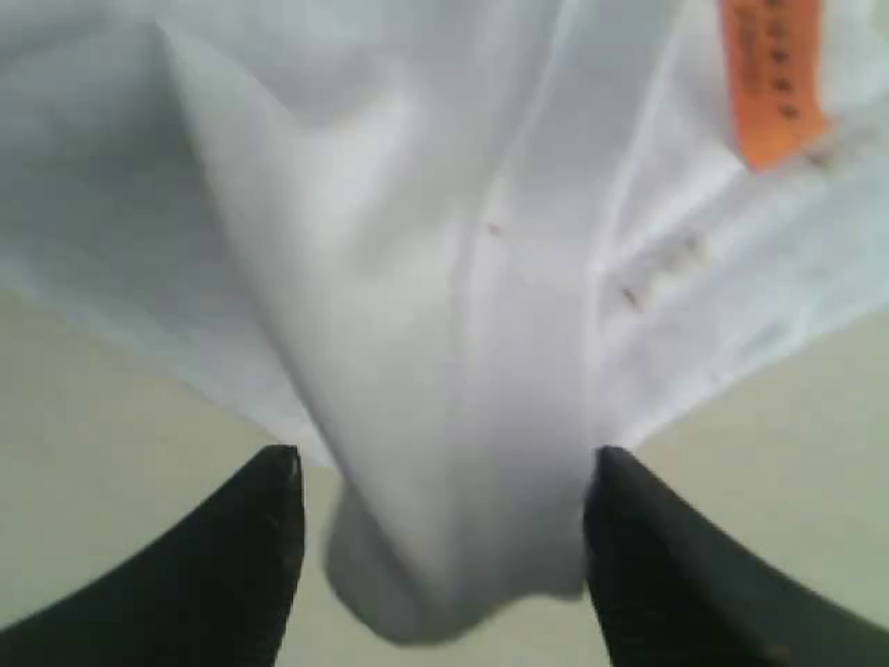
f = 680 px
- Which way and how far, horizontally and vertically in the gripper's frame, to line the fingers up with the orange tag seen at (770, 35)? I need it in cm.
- It's 7.1 cm to the right and 7.4 cm up.
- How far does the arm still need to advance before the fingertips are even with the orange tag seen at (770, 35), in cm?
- Roughly 5.7 cm ahead of the tips.
